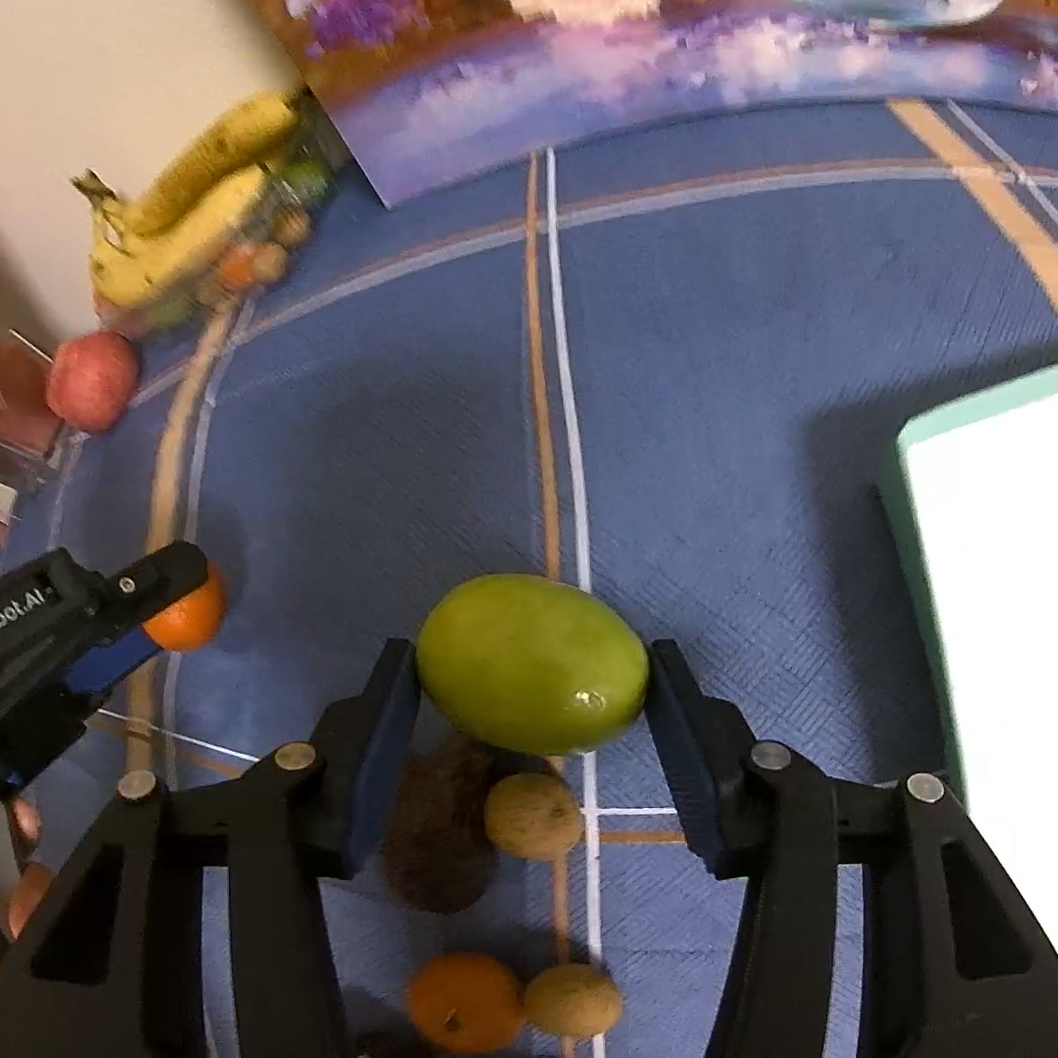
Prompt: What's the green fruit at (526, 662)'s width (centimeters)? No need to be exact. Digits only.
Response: 5

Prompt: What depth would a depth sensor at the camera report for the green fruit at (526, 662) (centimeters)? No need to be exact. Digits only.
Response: 10

